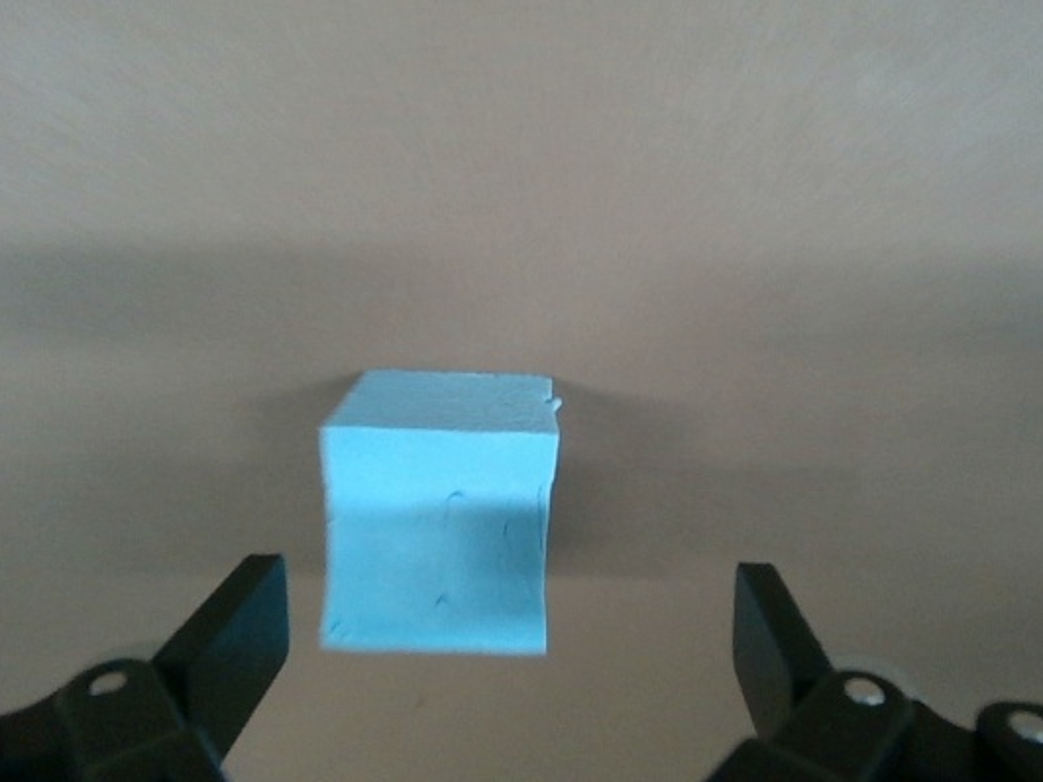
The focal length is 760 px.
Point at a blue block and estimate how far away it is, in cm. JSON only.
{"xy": [440, 513], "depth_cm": 19.3}
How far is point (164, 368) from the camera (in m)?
0.244
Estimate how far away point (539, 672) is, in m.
0.265
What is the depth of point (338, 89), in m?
0.231
